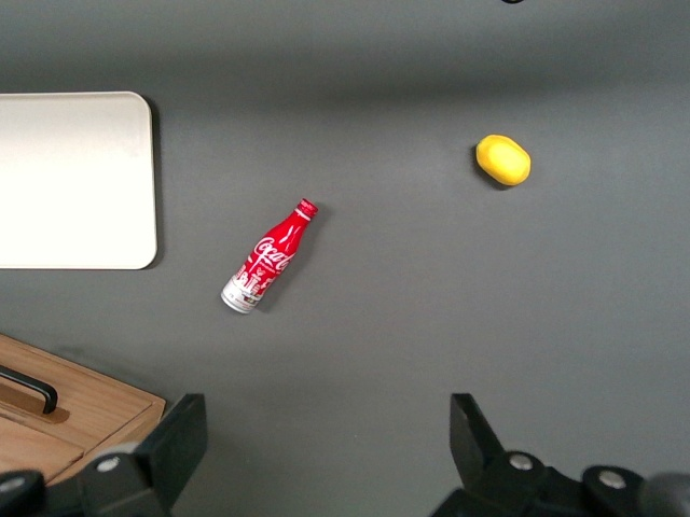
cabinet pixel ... (76, 414)
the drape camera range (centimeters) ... not in this picture
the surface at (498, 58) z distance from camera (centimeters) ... 59
